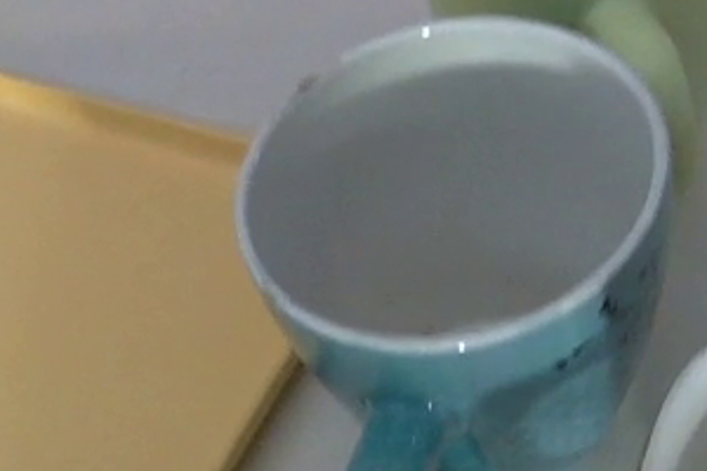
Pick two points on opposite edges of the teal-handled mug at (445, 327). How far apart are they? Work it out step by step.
Actual size ≈ 6.4 cm
Endpoints: (308, 364), (659, 272)
Size in pixels = √((659 − 308)² + (364 − 272)²) = 363 px
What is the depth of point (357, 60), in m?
0.200
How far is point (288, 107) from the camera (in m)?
0.195
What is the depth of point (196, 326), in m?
0.295
